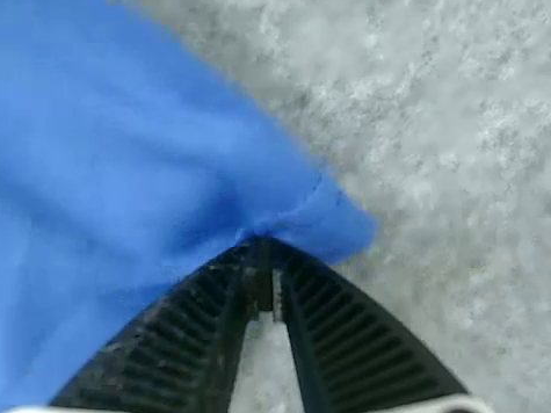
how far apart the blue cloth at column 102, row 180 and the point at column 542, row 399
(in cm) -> Approximately 13.5 centimeters
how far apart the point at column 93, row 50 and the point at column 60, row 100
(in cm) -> Approximately 1.3 centimeters
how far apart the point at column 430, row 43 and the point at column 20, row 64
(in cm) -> Approximately 8.7 centimeters
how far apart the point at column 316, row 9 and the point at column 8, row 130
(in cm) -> Approximately 7.2 centimeters
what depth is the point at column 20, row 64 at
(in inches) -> Approximately 4.4 inches
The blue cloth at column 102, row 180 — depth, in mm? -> Approximately 121 millimeters
